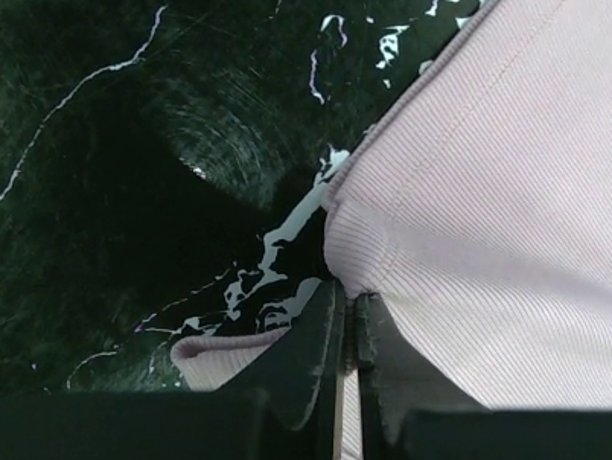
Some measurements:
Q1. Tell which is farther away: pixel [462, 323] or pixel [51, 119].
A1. pixel [462, 323]

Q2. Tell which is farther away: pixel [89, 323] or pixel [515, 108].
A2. pixel [515, 108]

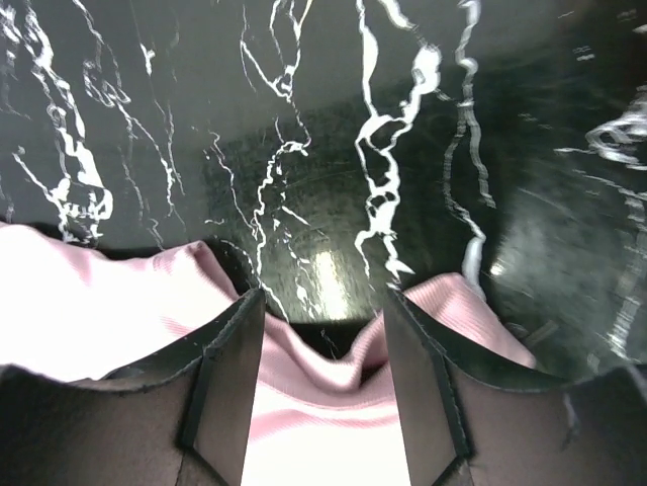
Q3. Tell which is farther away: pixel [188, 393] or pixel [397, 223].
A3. pixel [397, 223]

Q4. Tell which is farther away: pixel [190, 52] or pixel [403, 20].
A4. pixel [190, 52]

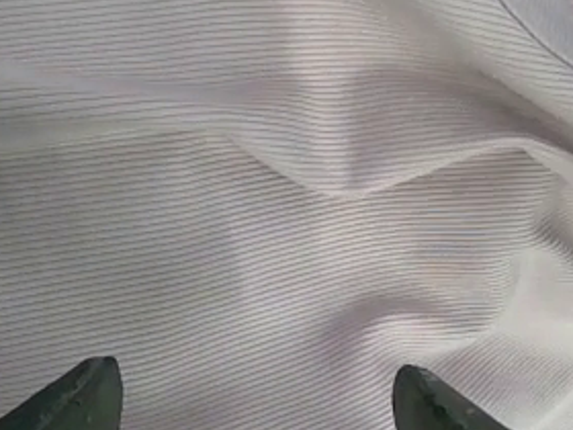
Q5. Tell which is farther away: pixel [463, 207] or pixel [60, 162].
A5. pixel [463, 207]

